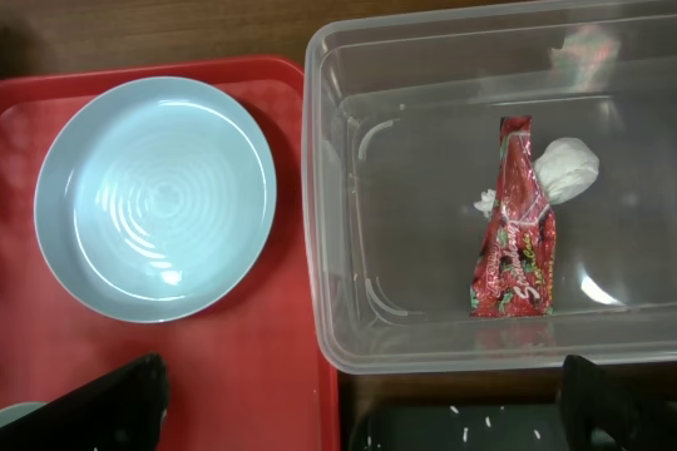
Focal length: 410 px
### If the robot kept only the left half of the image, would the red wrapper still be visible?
no

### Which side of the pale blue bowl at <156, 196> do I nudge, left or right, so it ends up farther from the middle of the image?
right

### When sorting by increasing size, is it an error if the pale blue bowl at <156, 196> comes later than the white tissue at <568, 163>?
no

